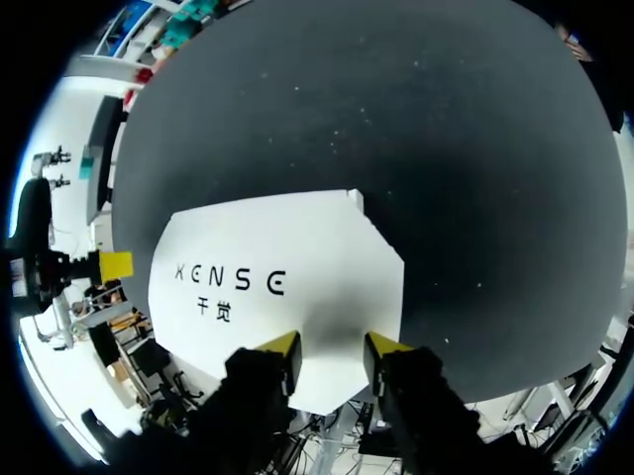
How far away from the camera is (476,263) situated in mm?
140

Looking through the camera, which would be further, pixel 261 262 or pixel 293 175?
pixel 293 175

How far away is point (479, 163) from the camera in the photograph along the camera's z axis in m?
0.12

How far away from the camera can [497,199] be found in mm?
126

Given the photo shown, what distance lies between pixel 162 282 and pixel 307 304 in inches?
6.32

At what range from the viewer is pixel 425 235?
0.15 m

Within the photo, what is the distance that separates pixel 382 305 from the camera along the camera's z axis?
0.13 meters

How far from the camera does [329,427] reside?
32.14 inches

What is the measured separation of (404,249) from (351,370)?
98mm

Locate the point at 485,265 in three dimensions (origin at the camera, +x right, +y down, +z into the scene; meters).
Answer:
(0.128, 0.010, 0.138)

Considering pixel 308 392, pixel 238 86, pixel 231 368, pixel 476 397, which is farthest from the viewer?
pixel 238 86

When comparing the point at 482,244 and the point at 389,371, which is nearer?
the point at 389,371

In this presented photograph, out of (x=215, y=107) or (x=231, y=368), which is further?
(x=215, y=107)

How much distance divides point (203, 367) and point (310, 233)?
6.31 inches

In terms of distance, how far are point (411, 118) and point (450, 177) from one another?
59 millimetres

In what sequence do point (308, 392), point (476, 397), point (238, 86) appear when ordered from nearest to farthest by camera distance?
point (308, 392) → point (476, 397) → point (238, 86)

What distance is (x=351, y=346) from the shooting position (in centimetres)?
12.2

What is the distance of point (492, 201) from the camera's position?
128 mm

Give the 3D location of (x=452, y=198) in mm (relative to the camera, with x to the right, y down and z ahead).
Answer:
(94, -43, 139)

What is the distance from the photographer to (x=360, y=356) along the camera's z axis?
0.388 ft

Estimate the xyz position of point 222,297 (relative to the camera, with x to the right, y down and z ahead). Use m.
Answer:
(-0.081, 0.032, 0.137)

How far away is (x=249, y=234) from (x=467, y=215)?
17.0 cm

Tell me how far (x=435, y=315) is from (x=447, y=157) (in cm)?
13.1
